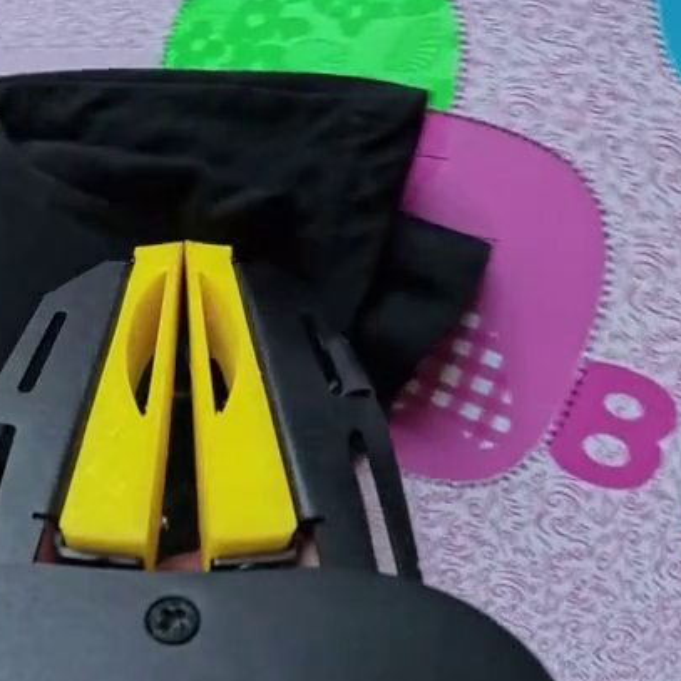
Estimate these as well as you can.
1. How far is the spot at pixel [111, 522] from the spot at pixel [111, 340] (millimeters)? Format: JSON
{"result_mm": 38}
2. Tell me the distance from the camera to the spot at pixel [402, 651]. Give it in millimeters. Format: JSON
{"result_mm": 52}
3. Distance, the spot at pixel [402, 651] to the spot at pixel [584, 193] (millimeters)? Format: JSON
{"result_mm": 149}
